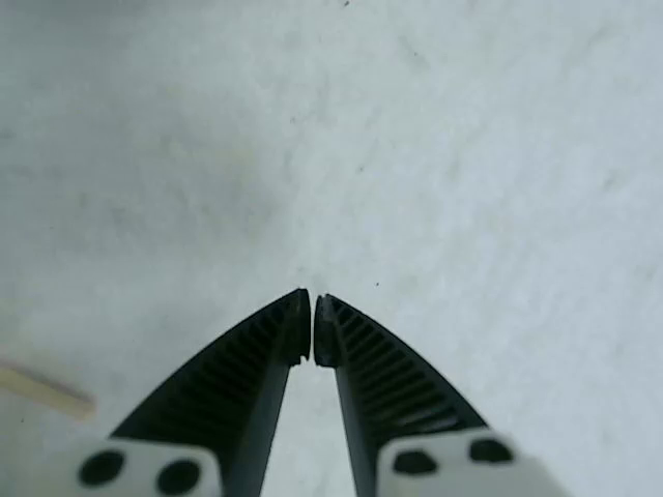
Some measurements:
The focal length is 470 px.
How far is the point at column 423, row 448 from where the picture was taken? In centimetres, please. Digits only.
Answer: 7.8
Depth of the point at column 371, row 332 from the viewer? In centimetres, please. Digits only.
Answer: 12.0
Tell me the distance from the viewpoint to the point at column 86, row 133. In centimetres, please. Digits only.
Answer: 15.9
How far is the point at column 194, row 419 from me, looking through this camera? In centimetres, please. Digits only.
Answer: 8.6
Let me know the depth of the point at column 620, row 224. In centimetres, please. Digits only.
Answer: 19.3
I'd like the distance from the camera to the point at column 144, row 65. In centimetres, please. Digits only.
Answer: 16.2
How far off is the point at column 453, row 114 from whoever took this picture? In centimetres, please. Digits only.
Answer: 18.0
Can you estimate how far the point at column 371, row 332 is from the point at column 453, row 114? In centimetres, please. Digits only.
Answer: 10.2
